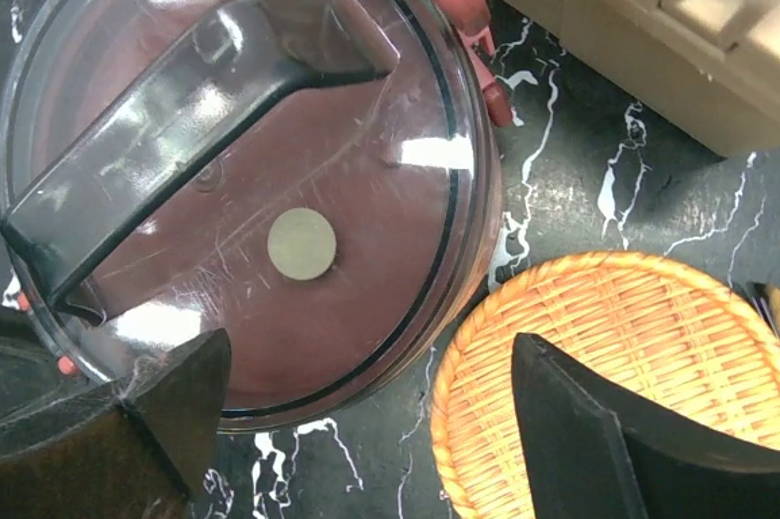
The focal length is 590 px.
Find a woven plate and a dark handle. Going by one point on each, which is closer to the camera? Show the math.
Woven plate: at (633, 312), depth ~ 28.9 cm
Dark handle: at (271, 46), depth ~ 11.9 cm
Depths: 11.9 < 28.9
Closer to the camera: dark handle
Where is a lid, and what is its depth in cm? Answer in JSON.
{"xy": [175, 83], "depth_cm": 12.4}
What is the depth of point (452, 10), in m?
0.137
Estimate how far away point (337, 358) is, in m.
0.158
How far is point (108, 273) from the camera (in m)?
0.164
